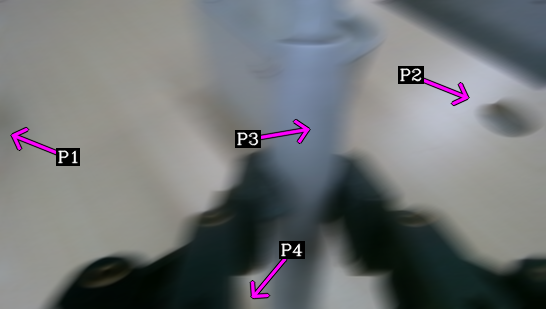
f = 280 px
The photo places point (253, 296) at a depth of 20.1 cm.
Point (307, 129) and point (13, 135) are 31.4 cm apart.
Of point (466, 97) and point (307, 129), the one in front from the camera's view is point (307, 129).
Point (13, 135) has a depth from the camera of 26.3 cm.
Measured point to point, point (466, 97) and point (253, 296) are 32.2 cm apart.
